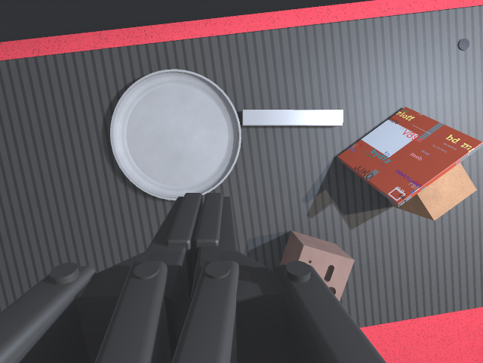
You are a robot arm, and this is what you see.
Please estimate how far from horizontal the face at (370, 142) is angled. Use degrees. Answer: 55°
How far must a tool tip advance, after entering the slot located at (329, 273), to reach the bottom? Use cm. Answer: 1.5 cm
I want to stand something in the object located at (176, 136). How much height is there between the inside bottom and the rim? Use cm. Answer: 1.2 cm
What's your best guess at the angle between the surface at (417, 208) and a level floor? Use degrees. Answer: 90°
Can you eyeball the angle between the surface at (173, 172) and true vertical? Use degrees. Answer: 90°
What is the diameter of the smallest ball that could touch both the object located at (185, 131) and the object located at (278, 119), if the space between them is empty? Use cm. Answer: 0.4 cm
